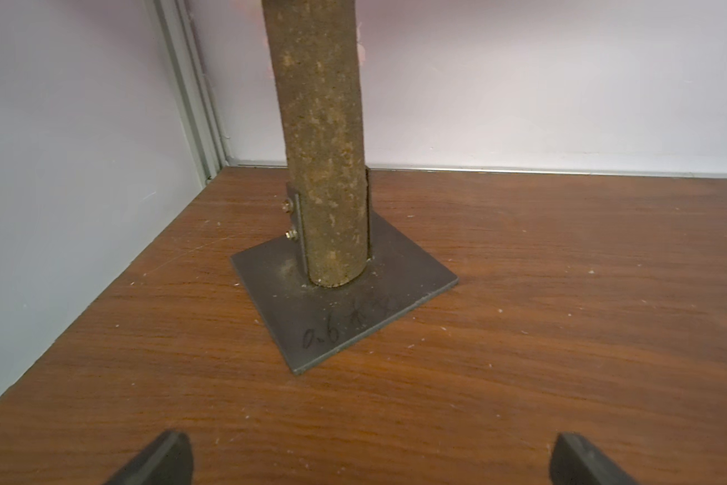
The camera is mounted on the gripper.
<question>Hey, is the dark base plate located at x=315, y=319 within 10 centimeters of your fingertips right now? (Y/N)</question>
<answer>N.</answer>
